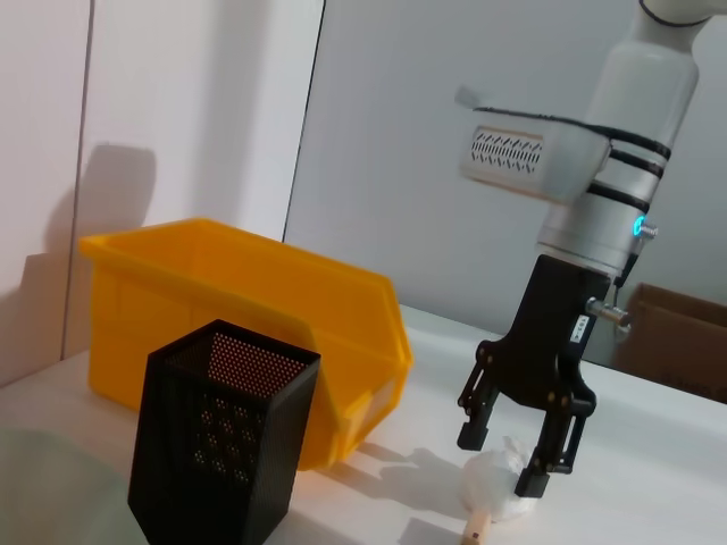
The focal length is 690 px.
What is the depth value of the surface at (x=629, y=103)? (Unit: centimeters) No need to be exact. 40 centimeters.
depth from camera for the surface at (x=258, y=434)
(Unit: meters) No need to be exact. 0.34 meters.
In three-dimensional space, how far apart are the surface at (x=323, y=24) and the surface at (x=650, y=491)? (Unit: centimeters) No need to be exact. 62 centimeters.
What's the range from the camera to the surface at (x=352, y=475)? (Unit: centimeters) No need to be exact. 49 centimeters.
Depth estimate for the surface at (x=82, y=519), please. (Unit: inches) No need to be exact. 13 inches.
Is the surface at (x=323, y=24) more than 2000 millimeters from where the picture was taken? No.
